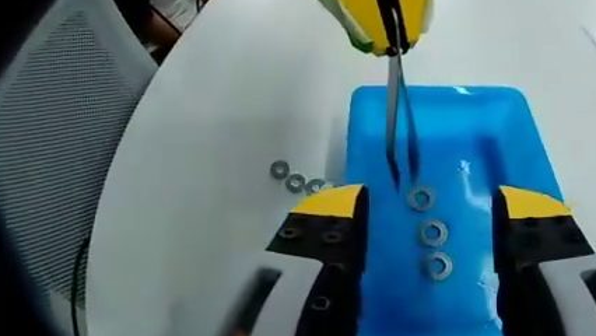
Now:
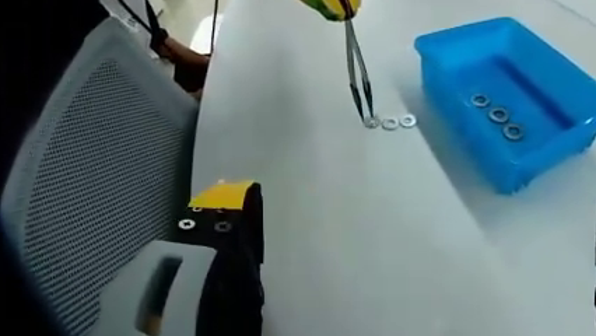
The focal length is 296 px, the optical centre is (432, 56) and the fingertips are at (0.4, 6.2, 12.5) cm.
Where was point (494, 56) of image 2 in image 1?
[481, 136]
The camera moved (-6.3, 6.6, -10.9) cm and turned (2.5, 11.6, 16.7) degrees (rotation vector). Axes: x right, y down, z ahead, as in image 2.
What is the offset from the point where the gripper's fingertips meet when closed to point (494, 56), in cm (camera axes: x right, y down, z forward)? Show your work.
Same point in image 1: (481, 136)
Lens distortion: small
With the camera's turn undone = (481, 136) rotated by (-2.5, -11.6, -16.7) degrees = (444, 139)
Disparity in y = 139 − 56 = 83 px
Pixels from centre = 139 − 56 = 83 px
Depth = (focal length × move down − pixels from centre × move ahead) ÷ disparity = (296 × 6.6 − 83 × (-10.9)) ÷ 83 = (1953.6 − (-904.7)) ÷ 83 = 2858.3 ÷ 83 = 34.4 cm
Right of the camera = (x − centre x) × depth ÷ focal length = (494 − 432) × 34.4 ÷ 296 = 7.2 cm
Down from the camera = (y − centre y) × depth ÷ focal length = (56 − 56) × 34.4 ÷ 296 = 0.0 cm
Offset = (right, down, depth) − fingertips = (7.2, 0.0, 34.4) − (0.4, 6.2, 12.5) = (6.8, -6.2, 21.9) cm
Between the fingers? no
